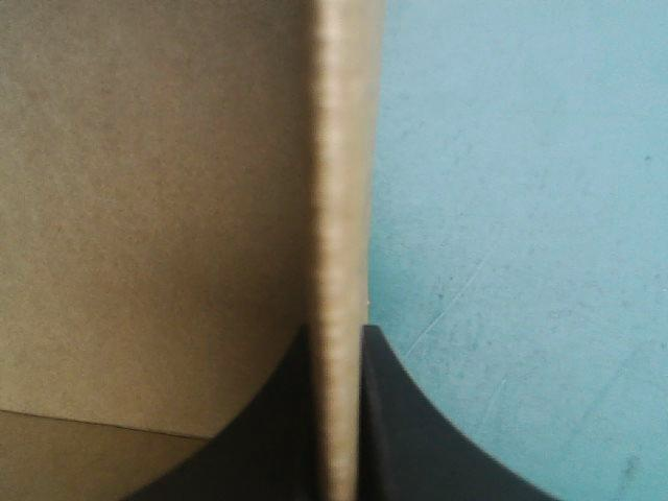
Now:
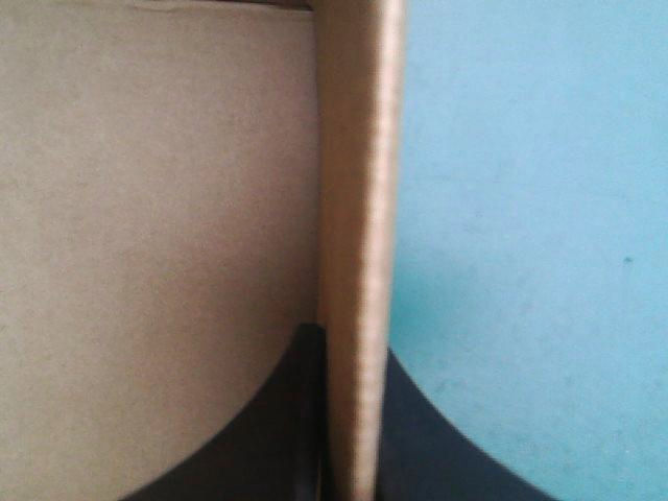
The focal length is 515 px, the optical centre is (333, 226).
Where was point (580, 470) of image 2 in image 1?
[651, 305]
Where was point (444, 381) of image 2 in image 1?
[555, 247]
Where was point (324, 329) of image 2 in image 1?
on the gripper
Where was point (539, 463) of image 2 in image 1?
[622, 301]
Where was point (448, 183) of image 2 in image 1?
[550, 117]
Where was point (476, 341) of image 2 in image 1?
[575, 220]
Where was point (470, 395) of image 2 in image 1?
[573, 256]
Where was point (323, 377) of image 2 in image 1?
on the gripper
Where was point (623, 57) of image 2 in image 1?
[655, 34]
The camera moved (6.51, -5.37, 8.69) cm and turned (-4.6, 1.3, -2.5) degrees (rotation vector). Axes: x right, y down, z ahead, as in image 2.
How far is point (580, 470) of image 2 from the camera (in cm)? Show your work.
Match in image 1: (651, 305)
Lens distortion: small
With the camera's turn undone = (651, 305) rotated by (4.6, -1.3, 2.5) degrees = (629, 276)
Shift in y = 276 − 470 = -194 px
Pixels from centre = 276 − 226 = 50 px
Depth = (focal length × move down − pixels from centre × move ahead) ÷ shift = (515 × (-5.37) − 50 × 8.69) ÷ (-194) = (-2765.55 − 434.5) ÷ (-194) = -3200.05 ÷ (-194) = 16.5 cm
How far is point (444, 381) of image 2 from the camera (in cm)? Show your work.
Match in image 1: (555, 247)
Lens distortion: small
With the camera's turn undone = (555, 247) rotated by (4.6, -1.3, 2.5) degrees = (541, 215)
Shift in y = 215 − 381 = -166 px
Pixels from centre = 215 − 226 = -11 px
Depth = (focal length × move down − pixels from centre × move ahead) ÷ shift = (515 × (-5.37) − (-11) × 8.69) ÷ (-166) = (-2765.55 − (-95.59)) ÷ (-166) = -2669.96 ÷ (-166) = 16.1 cm
